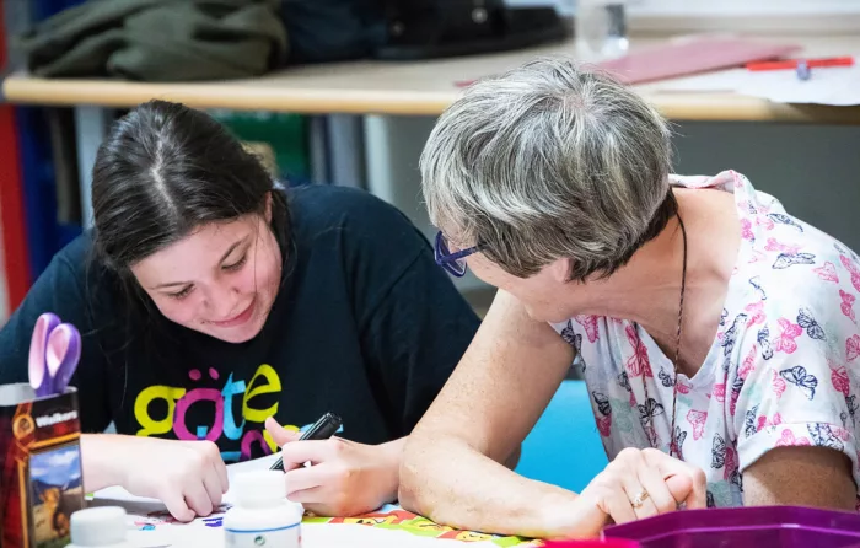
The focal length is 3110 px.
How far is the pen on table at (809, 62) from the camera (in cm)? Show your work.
Edge pixels: (744, 66), (854, 61)
Physical size ≈ 14.3 cm
Size in the image = √((854 − 744)² + (66 − 61)²) = 110 px
Depth = focal length × physical size ÷ size in the image = 3110 × 14.3 ÷ 110 = 404.3 cm
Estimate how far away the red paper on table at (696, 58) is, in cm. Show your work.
Edge pixels: (609, 75), (790, 44)
Physical size ≈ 25.5 cm
Size in the image = √((790 − 609)² + (75 − 44)²) = 184 px
Depth = focal length × physical size ÷ size in the image = 3110 × 25.5 ÷ 184 = 431.0 cm
